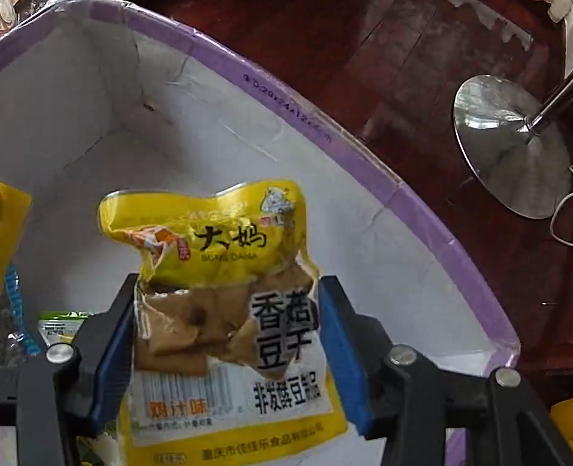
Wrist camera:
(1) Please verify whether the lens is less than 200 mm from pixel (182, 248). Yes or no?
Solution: yes
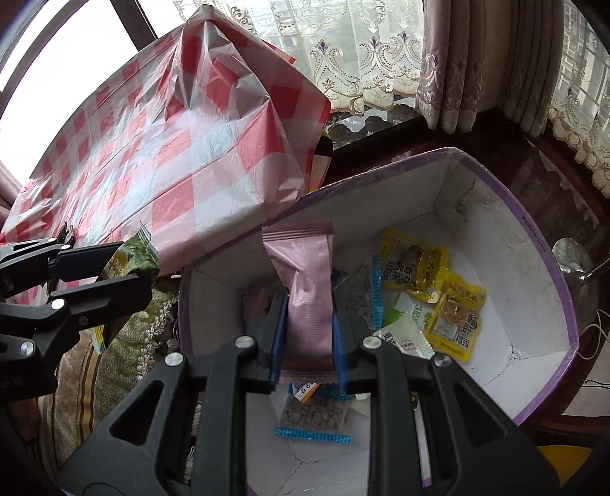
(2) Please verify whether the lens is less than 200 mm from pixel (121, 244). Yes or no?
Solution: yes
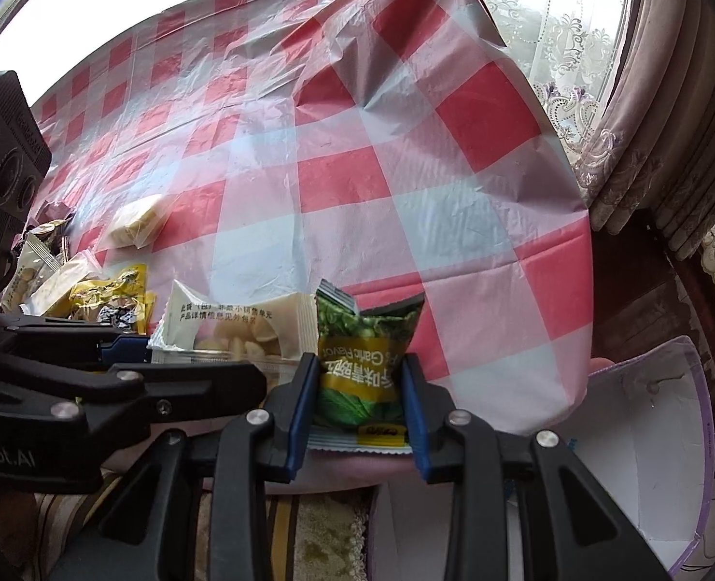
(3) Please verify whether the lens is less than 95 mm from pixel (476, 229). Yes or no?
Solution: no
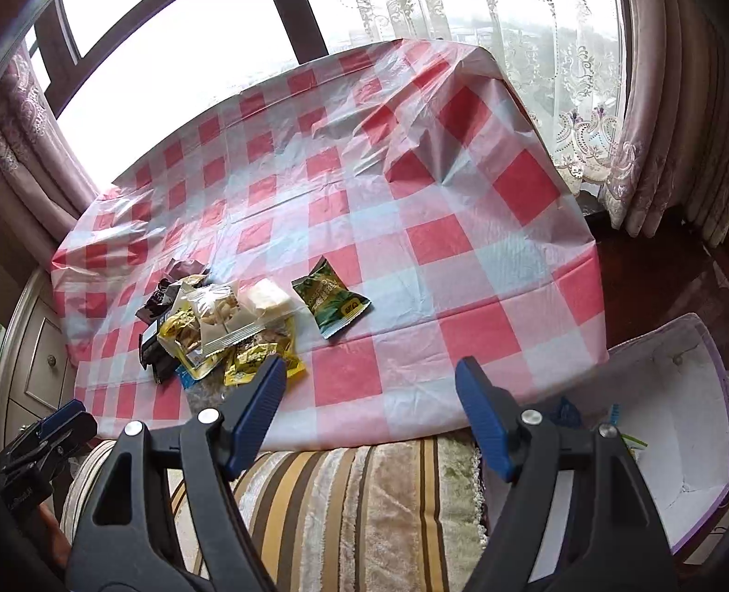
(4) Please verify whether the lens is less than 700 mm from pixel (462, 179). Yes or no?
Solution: yes
